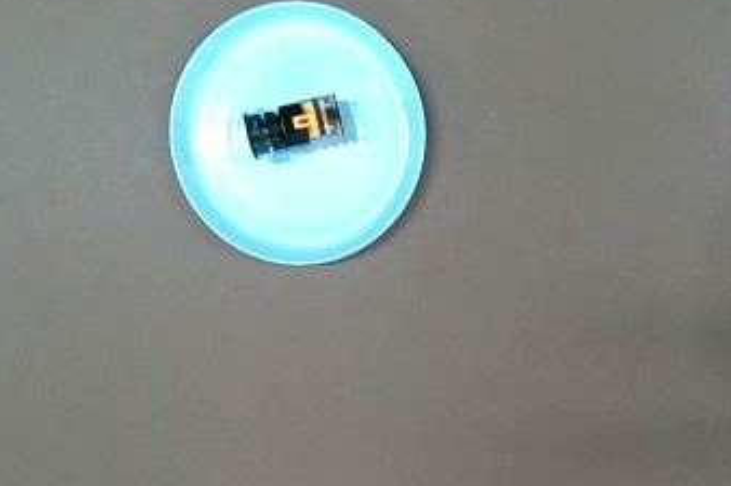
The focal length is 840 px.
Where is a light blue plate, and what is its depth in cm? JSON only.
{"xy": [310, 206], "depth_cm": 61.9}
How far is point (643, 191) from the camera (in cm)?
61.9
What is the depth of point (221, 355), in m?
0.648
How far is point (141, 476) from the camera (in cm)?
66.7
